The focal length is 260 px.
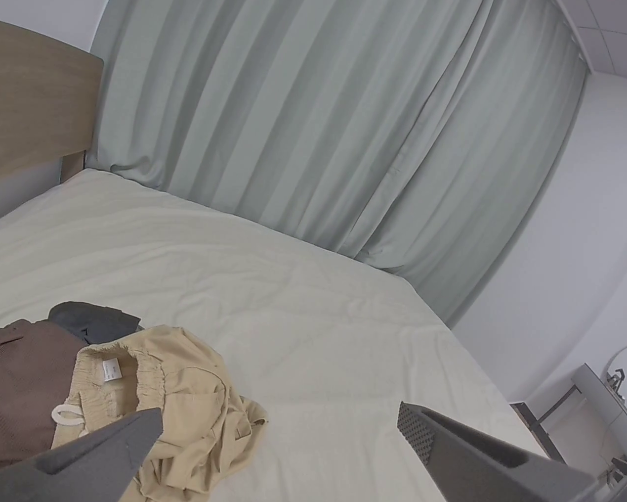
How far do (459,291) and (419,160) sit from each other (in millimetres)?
1164

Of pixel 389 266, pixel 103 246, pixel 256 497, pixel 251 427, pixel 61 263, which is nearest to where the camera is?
pixel 256 497

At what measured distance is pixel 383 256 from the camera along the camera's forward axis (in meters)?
1.577

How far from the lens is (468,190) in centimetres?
153.5

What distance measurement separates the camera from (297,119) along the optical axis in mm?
1108

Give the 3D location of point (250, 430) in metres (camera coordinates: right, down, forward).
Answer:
(-0.083, 0.249, 0.298)

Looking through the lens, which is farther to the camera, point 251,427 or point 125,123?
point 125,123

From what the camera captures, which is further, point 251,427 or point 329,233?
point 329,233

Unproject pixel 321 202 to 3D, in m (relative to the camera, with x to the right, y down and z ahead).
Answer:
(0.046, -0.255, 1.356)

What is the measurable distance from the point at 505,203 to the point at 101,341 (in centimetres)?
223.1

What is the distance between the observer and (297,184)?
126.2cm

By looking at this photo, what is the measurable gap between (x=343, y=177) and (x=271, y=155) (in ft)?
1.292

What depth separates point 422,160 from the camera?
4.432 ft

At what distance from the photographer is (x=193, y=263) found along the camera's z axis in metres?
0.655

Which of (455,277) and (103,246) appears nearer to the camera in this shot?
(103,246)

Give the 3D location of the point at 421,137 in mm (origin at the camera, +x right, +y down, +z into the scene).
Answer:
(567, -592, 1260)

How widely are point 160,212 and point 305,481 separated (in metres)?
0.910

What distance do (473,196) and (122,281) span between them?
6.188ft

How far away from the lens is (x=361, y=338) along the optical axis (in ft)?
2.515

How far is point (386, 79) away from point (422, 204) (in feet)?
2.316

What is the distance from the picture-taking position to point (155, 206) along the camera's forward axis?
2.759ft

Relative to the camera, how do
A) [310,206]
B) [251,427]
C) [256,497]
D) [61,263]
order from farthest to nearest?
1. [310,206]
2. [61,263]
3. [251,427]
4. [256,497]

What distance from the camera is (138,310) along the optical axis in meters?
0.415
